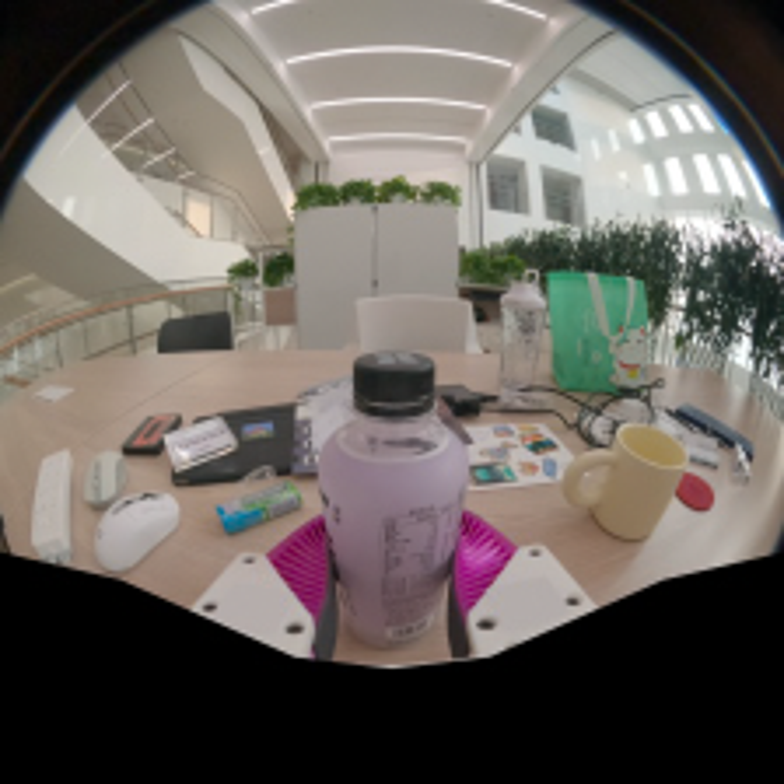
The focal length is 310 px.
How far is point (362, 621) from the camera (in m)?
0.113
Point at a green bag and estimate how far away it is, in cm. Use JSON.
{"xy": [596, 327], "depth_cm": 52.1}
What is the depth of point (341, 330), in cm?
291.0
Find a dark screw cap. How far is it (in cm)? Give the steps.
Pixel: (393, 376)
Edge pixels: (355, 385), (435, 385)
Span in the image = 435 − 355 = 80 px
True span ≈ 2.3 cm
Distance = focal length × true span / span in the image = 310 × 2.3 / 80 = 8.9 cm
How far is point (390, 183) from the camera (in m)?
2.597
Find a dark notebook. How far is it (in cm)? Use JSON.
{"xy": [239, 442], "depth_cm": 35.8}
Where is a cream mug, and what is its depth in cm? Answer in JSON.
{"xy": [635, 477], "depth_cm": 18.7}
